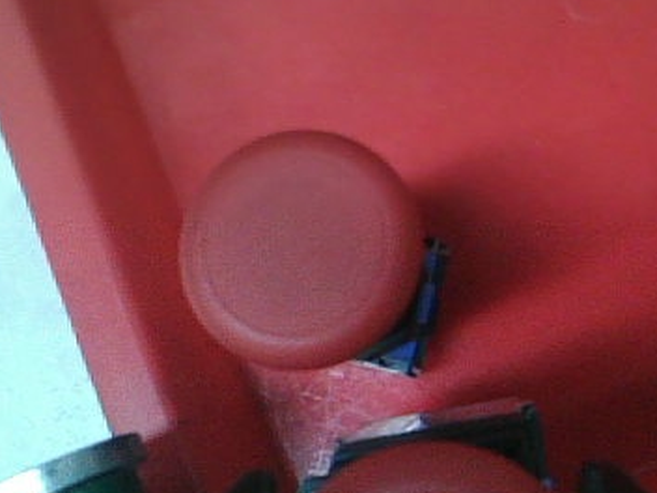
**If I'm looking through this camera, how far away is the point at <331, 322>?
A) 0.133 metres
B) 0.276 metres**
A)

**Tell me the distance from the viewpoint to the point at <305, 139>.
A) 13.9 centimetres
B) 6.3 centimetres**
A)

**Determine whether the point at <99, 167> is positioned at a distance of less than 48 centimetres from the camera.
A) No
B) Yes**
B)

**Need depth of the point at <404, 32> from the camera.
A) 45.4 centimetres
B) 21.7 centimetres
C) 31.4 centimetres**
B)

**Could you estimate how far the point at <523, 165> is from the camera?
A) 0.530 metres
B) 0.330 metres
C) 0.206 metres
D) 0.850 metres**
C)

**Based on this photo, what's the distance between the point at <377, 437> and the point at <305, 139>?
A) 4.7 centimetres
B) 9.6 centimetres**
A)

